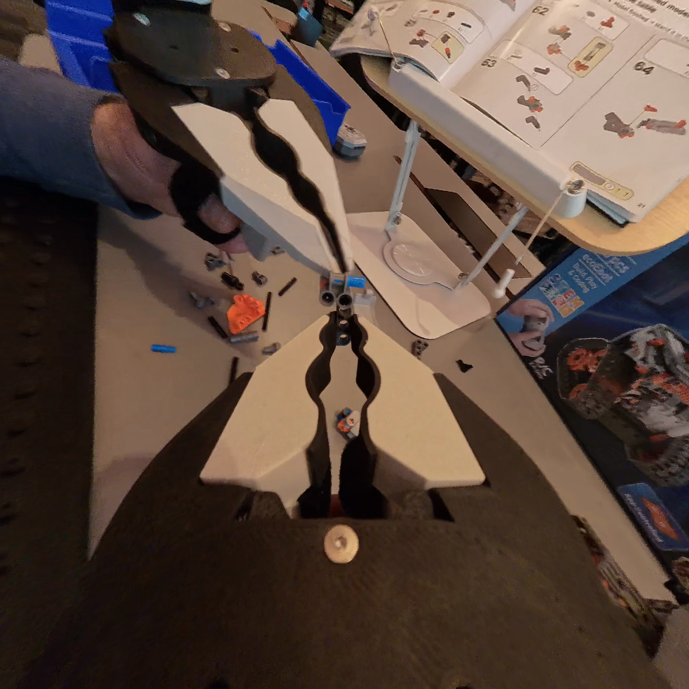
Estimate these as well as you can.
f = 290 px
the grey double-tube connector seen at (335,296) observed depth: 12.8 cm
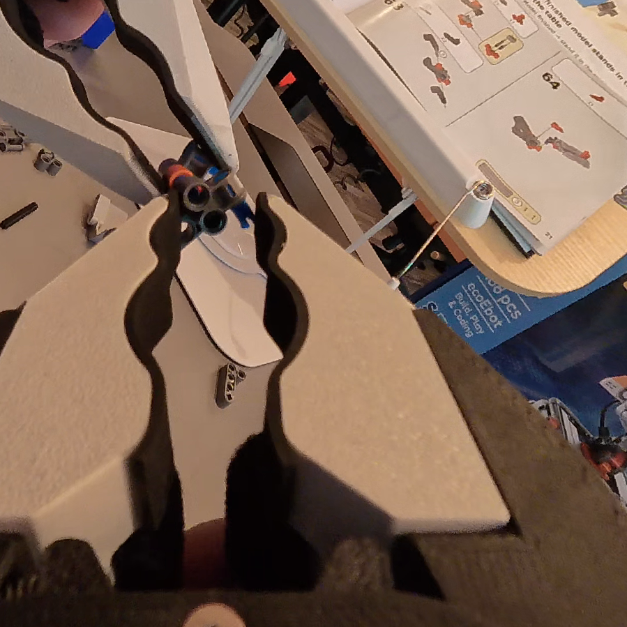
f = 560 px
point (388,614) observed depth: 5.7 cm
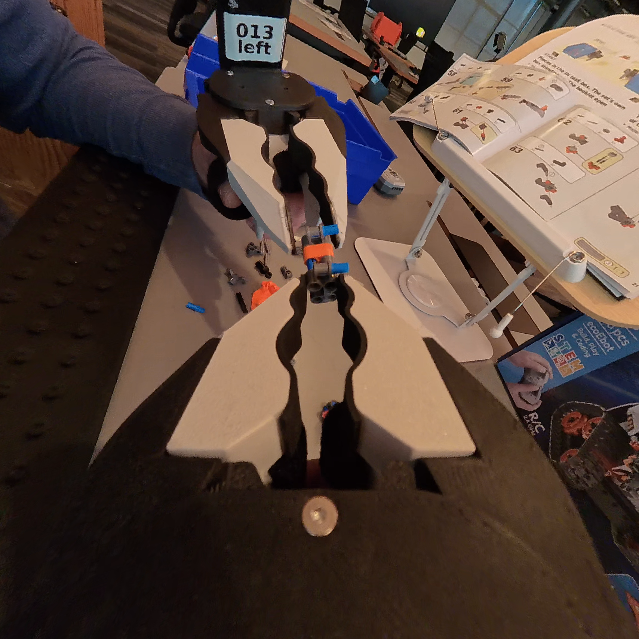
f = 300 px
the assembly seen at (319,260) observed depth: 14.4 cm
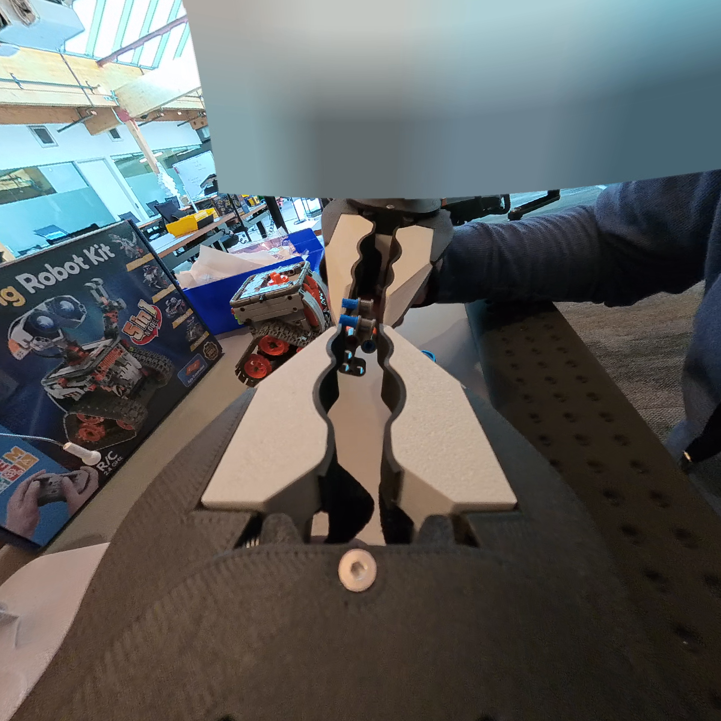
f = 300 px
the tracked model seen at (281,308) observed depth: 37.6 cm
